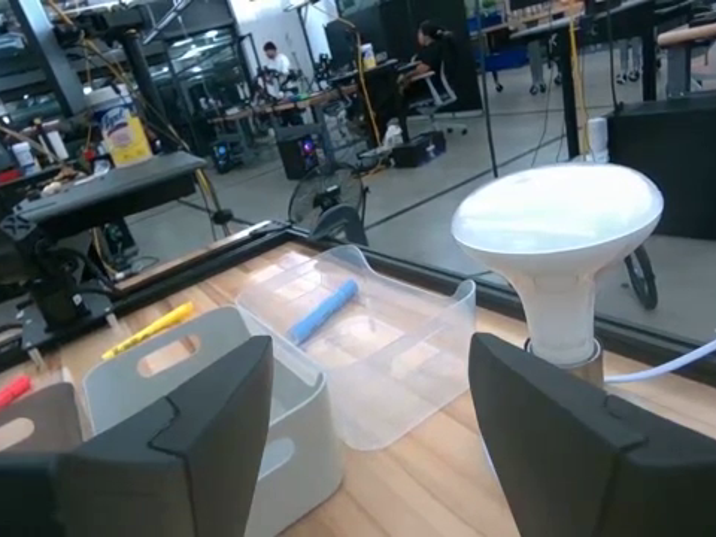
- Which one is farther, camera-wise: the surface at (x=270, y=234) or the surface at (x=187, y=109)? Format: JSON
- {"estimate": "surface at (x=187, y=109)"}
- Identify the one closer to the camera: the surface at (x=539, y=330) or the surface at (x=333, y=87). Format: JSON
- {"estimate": "surface at (x=539, y=330)"}
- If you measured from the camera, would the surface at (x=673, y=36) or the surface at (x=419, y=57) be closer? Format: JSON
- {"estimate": "surface at (x=673, y=36)"}
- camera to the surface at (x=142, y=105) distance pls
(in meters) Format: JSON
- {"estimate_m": 1.43}
